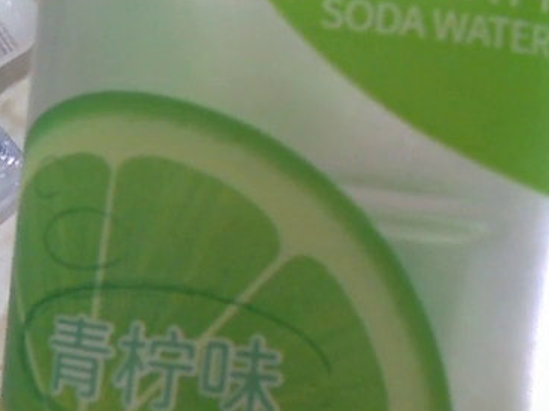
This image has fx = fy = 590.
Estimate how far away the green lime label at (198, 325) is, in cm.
4.9
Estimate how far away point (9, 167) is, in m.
0.274
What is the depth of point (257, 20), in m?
0.046
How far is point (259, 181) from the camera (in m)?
0.046
